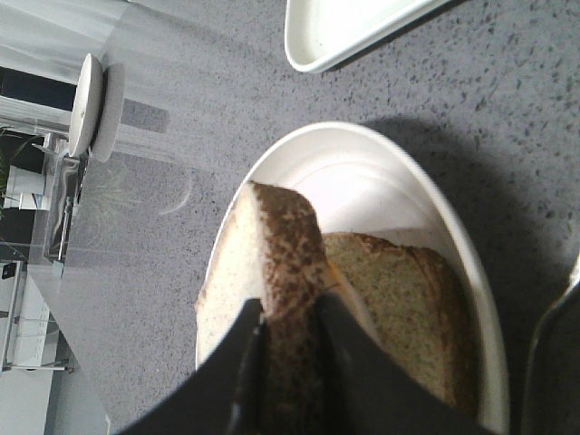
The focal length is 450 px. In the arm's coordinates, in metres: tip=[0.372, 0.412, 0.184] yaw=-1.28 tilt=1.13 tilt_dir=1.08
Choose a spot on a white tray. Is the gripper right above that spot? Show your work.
White tray: at (327, 31)
Where the gripper would land: (391, 332)
Gap right in the image ≈ -0.045 m
Gap up in the image ≈ 0.151 m
Image right, in the arm's axes = (cos(yaw), sin(yaw)) = (cos(-1.28), sin(-1.28)) = (0.287, -0.958)
Image up, in the arm's axes = (-sin(yaw), cos(yaw)) = (0.958, 0.287)
Move = gap right × image right + gap up × image up = -0.045 × (0.287, -0.958) + 0.151 × (0.958, 0.287) = (0.132, 0.086) m
Target = tip + move = (0.372, 0.412) + (0.132, 0.086) = (0.504, 0.498) m
Distance to move = √(0.132² + 0.086²) = 0.158 m
Lined up (within 0.02 m)? 0.158 ≥ 0.02, so no
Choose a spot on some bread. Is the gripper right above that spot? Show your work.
Bread: at (411, 294)
Where the gripper would land: (391, 332)
Gap right in the image ≈ 0.007 m
Gap up in the image ≈ 0.010 m
Image right, in the arm's axes = (cos(yaw), sin(yaw)) = (cos(-1.28), sin(-1.28)) = (0.287, -0.958)
Image up, in the arm's axes = (-sin(yaw), cos(yaw)) = (0.958, 0.287)
Move = gap right × image right + gap up × image up = 0.007 × (0.287, -0.958) + 0.010 × (0.958, 0.287) = (0.012, -0.004) m
Target = tip + move = (0.372, 0.412) + (0.012, -0.004) = (0.384, 0.408) m
Distance to move = √(0.012² + (-0.004)²) = 0.013 m
Lined up (within 0.02 m)? 0.013 < 0.02, so yes
